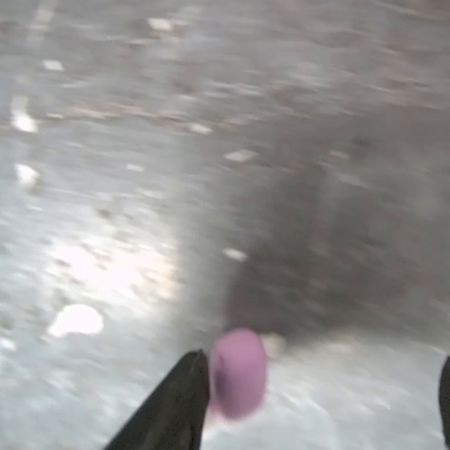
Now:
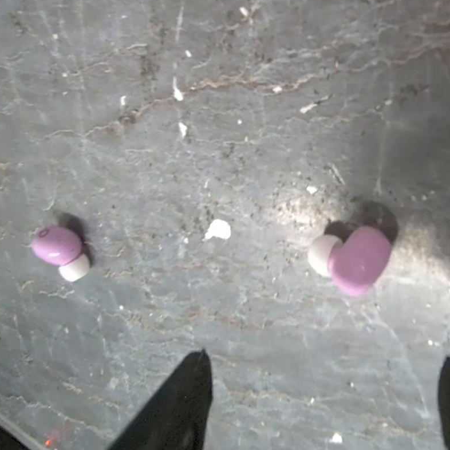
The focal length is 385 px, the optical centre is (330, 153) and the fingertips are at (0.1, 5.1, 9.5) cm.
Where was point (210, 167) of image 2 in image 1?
[73, 230]
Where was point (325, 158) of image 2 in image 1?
[258, 216]
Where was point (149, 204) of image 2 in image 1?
out of view
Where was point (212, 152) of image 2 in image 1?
[79, 209]
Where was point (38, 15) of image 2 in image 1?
out of view
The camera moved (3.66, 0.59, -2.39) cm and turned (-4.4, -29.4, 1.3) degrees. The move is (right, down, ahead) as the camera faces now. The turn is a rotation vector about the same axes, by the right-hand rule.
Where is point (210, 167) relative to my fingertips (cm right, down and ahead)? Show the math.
Match in image 1: (73, 230)
Lens distortion: small
Without the rotation = (73, 230) rotated by (4.4, 29.4, -1.3) degrees = (303, 192)
Shift in x = 303 - 210 = 93 px
Pixels from centre = 303 - 330 = -27 px
Depth = (focal length * move right - pixels from centre * move ahead) / shift = (385 * 3.66 - (-27) * (-2.39)) / 93 = (1409.1 - 64.53) / 93 = 1344.57 / 93 = 14.5 cm
Right of the camera = (x - centre x) * depth / focal length = (210 - 330) * 14.5 / 385 = -4.5 cm
Down from the camera = (y - centre y) * depth / focal length = (167 - 153) * 14.5 / 385 = 0.5 cm
From the fingertips = (right, down, depth) - fingertips = (-4.5, 0.5, 14.5) - (0.1, 5.1, 9.5) = (-4.6, -4.6, 5.0) cm
Would closing now pinch that exact spot? no
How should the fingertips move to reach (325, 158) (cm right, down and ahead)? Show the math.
Match in image 1: (258, 216)
Lens distortion: small
Without the rotation = (258, 216) rotated by (4.4, 29.4, -1.3) degrees = (462, 186)
Shift in x = 462 - 325 = 137 px
Pixels from centre = 462 - 330 = 132 px
Depth = (focal length * move right - pixels from centre * move ahead) / shift = (385 * 3.66 - 132 * (-2.39)) / 137 = (1409.1 - (-315.48)) / 137 = 1724.58 / 137 = 12.6 cm
Right of the camera = (x - centre x) * depth / focal length = (325 - 330) * 12.6 / 385 = -0.2 cm
Down from the camera = (y - centre y) * depth / focal length = (158 - 153) * 12.6 / 385 = 0.2 cm
From the fingertips = (right, down, depth) - fingertips = (-0.2, 0.2, 12.6) - (0.1, 5.1, 9.5) = (-0.3, -4.9, 3.1) cm
Would closing now pinch that exact spot? no
